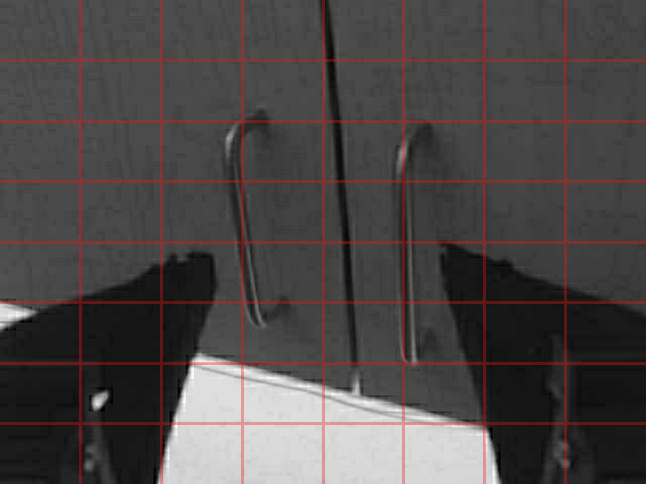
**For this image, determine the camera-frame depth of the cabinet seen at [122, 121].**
34.6 cm.

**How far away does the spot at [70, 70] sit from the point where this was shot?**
34.2 cm.

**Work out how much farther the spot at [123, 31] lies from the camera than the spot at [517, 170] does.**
4.6 cm.

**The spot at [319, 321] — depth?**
35.8 cm.

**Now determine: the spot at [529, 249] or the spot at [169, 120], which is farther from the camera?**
The spot at [169, 120].

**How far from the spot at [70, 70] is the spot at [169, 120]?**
6.2 cm.

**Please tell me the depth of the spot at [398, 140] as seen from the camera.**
29.3 cm.

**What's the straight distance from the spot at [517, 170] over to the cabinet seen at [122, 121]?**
20.7 cm.

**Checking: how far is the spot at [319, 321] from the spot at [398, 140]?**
11.8 cm.

